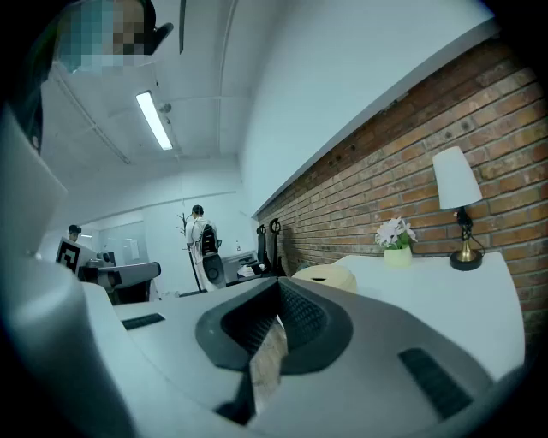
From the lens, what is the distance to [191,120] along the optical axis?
1883 millimetres

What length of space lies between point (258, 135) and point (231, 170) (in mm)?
1779

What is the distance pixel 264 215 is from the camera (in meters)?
2.434

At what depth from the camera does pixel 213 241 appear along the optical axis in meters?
1.875

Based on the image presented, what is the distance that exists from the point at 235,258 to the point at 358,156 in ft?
7.664

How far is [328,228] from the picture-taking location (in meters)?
0.954

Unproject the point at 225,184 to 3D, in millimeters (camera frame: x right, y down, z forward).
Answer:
(-1250, -761, 3002)

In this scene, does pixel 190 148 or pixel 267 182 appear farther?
pixel 190 148

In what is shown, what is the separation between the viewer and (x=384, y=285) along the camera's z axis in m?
0.352

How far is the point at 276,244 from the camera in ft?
4.404

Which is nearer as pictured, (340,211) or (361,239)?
(361,239)

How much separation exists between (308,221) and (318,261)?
380 millimetres

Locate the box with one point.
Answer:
(324, 278)

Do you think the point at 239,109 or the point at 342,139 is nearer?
the point at 342,139

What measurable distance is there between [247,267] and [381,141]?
2098 millimetres

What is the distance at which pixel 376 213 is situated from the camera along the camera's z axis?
589mm

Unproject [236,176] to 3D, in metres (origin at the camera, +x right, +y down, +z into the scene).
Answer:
(-1.011, -0.984, 3.129)

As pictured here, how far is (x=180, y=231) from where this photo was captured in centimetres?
241.5
